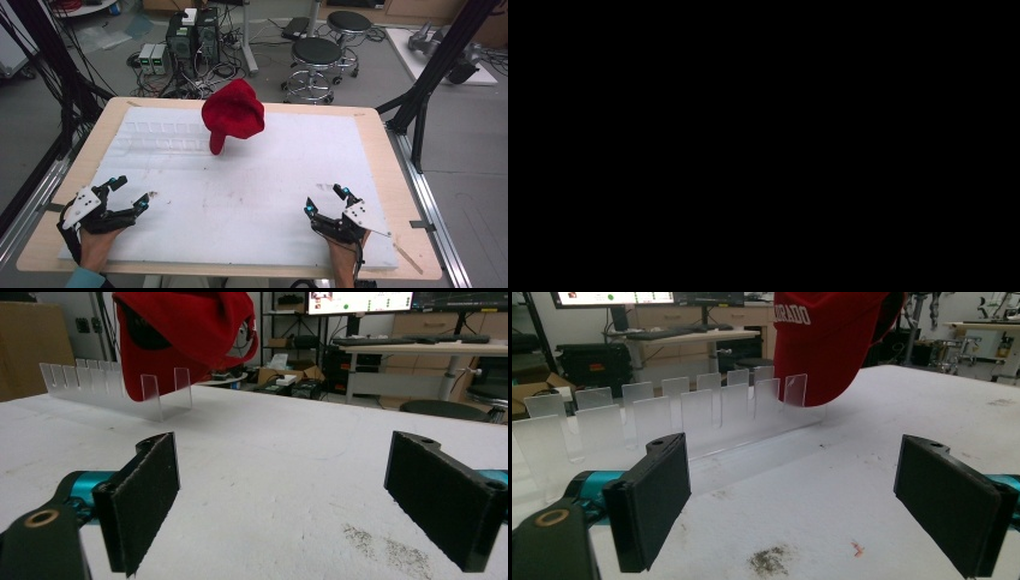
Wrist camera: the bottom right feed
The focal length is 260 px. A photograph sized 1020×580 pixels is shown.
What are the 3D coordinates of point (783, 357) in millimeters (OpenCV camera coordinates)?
(21, -95, 319)

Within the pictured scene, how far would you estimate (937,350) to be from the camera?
3.46 m

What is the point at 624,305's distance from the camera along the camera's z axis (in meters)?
1.50

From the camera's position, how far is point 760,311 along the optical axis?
2.53 m

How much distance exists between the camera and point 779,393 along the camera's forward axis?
11.53 inches

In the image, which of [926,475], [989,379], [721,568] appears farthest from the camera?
[989,379]

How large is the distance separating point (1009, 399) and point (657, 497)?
622 millimetres

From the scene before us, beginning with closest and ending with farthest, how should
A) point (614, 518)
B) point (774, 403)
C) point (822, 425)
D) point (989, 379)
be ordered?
1. point (614, 518)
2. point (774, 403)
3. point (822, 425)
4. point (989, 379)

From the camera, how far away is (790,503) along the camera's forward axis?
196mm

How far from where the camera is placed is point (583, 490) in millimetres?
71

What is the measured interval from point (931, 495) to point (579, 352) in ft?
8.67

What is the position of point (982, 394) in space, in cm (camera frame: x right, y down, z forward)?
(41.5, -7.9, 50.1)

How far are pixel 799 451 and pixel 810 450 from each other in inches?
0.47

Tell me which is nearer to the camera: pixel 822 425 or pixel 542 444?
pixel 542 444

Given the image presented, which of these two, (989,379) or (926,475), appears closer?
(926,475)

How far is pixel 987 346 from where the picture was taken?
144.51 inches

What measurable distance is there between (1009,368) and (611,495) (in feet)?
7.85

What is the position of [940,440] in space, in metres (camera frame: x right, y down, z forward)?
(0.201, 0.006, 0.302)

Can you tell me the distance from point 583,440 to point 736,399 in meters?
0.13

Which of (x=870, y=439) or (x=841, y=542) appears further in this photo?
(x=870, y=439)

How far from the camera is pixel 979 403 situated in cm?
44.9

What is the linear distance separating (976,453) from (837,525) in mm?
204

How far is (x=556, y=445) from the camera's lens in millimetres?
187
